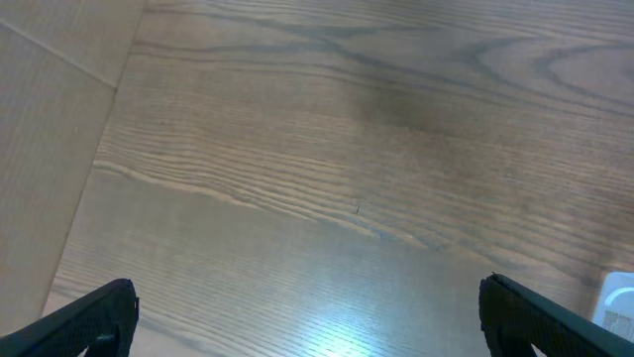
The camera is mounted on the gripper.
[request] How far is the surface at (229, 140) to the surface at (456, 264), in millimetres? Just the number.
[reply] 341
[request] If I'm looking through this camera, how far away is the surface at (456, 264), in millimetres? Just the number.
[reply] 376
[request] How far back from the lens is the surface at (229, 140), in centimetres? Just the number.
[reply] 46.4
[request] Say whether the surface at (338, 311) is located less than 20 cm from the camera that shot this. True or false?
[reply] False.
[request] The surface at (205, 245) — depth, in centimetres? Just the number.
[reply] 44.2
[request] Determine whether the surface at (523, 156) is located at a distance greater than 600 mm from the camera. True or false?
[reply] False.
